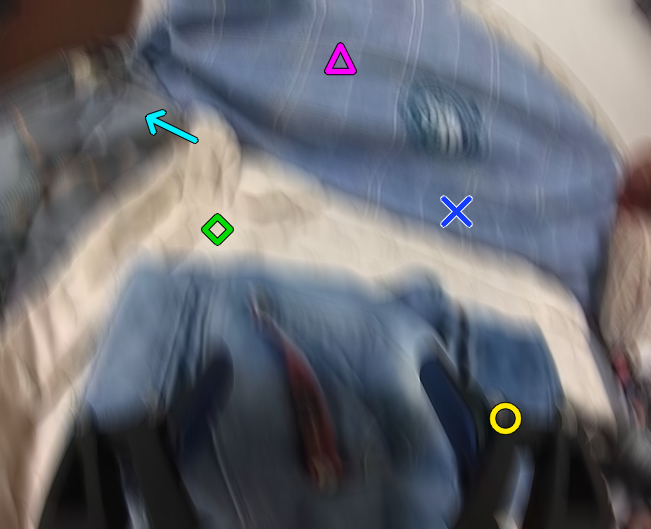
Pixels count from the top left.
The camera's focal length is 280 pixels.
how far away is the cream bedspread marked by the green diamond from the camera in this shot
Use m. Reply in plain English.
The distance from the camera to the cream bedspread marked by the green diamond is 0.278m.
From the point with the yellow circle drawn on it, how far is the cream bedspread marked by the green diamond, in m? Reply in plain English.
The point with the yellow circle drawn on it and the cream bedspread marked by the green diamond are 0.289m apart.
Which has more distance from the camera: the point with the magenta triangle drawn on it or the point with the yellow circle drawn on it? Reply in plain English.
Of the point with the yellow circle drawn on it and the point with the magenta triangle drawn on it, the more remote from the camera is the point with the magenta triangle drawn on it.
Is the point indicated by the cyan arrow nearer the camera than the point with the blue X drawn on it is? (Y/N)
Y
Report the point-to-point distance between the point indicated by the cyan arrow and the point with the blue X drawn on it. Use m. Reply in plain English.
The point with the blue X drawn on it lies at a distance from the point indicated by the cyan arrow of about 0.484m.
